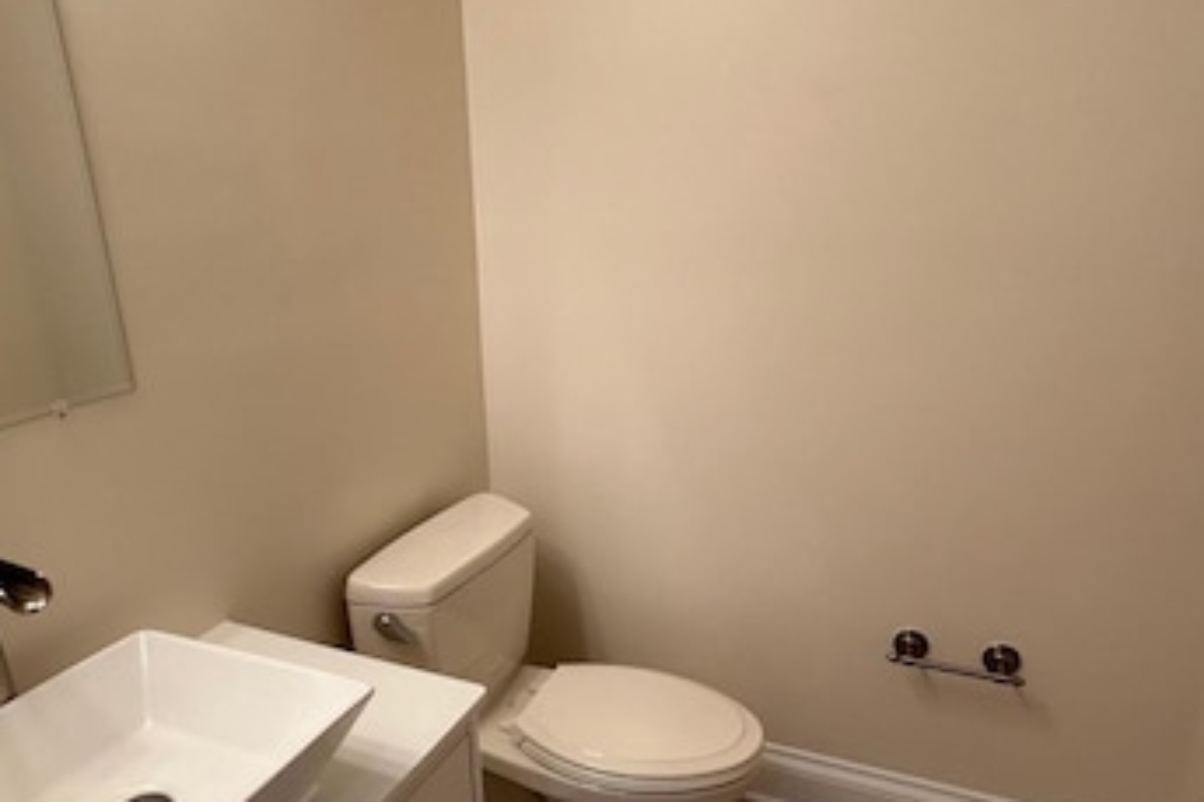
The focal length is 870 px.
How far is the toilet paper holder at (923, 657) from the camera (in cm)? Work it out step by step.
Edges: (888, 645), (1024, 667)
True size ≈ 26.8 cm
Size in pixels = √((1024 - 888)² + (667 - 645)²) = 138 px
Depth = focal length · true size / size in pixels = 870 · 26.8 / 138 = 169.0 cm
